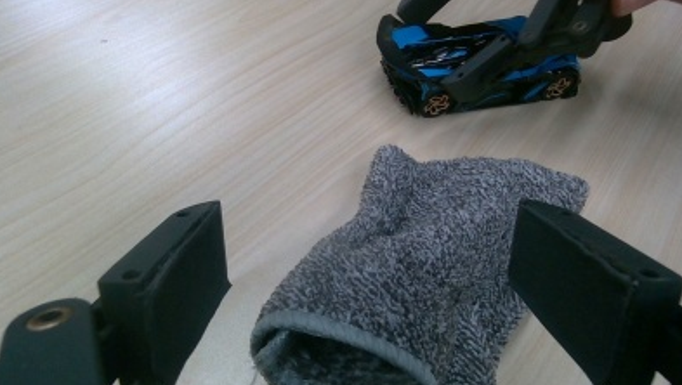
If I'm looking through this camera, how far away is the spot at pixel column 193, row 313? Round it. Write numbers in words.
eight centimetres
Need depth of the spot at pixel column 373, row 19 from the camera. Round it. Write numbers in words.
thirty-one centimetres
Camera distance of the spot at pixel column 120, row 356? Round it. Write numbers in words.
six centimetres
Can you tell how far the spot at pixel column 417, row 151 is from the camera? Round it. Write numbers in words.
twenty-three centimetres
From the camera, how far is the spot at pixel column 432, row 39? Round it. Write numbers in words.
twenty-five centimetres
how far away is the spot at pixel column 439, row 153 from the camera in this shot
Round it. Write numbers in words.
twenty-three centimetres
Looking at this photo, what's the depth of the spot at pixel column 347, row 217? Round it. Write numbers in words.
twenty centimetres
